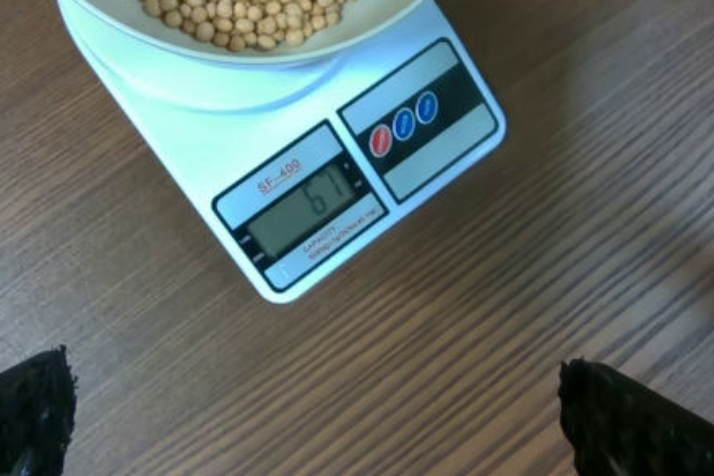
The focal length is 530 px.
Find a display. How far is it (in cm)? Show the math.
Pixel: (323, 194)
Edges: (259, 243), (345, 178)
Apparent size = sqrt((345 - 259)^2 + (243 - 178)^2) = 108 px
Real size ≈ 5.1 cm
Depth = focal length * real size / apparent size = 530 * 5.1 / 108 = 25.0 cm
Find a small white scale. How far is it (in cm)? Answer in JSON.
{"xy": [356, 130], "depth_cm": 25.2}
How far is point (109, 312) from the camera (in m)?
0.253
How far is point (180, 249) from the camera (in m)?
0.258
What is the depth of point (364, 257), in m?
0.271
